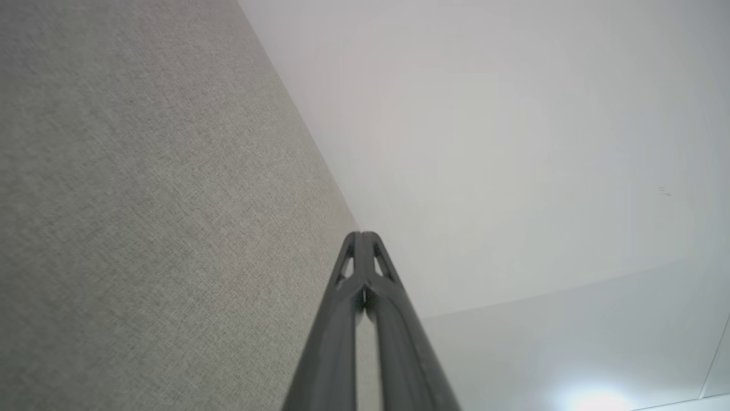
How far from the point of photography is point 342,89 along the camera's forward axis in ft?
1.84

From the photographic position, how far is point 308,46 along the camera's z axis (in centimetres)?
52.7

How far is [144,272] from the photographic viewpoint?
148 mm

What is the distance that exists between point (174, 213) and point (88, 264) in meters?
0.05

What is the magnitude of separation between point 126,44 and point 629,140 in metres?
0.69

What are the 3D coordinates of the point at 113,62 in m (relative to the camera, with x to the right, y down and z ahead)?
(-0.154, -0.082, 0.168)

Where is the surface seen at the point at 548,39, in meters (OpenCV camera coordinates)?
(0.286, -0.242, 0.426)

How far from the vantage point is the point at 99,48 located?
0.531 ft

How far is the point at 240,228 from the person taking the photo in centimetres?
21.6

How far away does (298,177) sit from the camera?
326 millimetres

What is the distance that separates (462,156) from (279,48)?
41.2 centimetres

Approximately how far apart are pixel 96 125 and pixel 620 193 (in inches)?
29.37

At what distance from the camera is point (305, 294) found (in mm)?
263

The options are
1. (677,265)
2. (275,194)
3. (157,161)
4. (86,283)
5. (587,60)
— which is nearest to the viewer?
(86,283)

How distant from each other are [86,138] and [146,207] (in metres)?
0.04

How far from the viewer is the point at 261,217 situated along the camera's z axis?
0.794 feet

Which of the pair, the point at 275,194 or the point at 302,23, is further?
the point at 302,23

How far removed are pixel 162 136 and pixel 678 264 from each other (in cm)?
92.1

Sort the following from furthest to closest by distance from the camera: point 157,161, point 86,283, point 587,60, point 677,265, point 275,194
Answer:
point 677,265 > point 587,60 > point 275,194 > point 157,161 > point 86,283

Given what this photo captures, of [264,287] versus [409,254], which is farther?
[409,254]

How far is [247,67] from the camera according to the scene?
0.31m

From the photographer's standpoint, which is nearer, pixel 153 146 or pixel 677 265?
pixel 153 146

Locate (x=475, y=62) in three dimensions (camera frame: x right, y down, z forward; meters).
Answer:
(0.191, -0.228, 0.479)
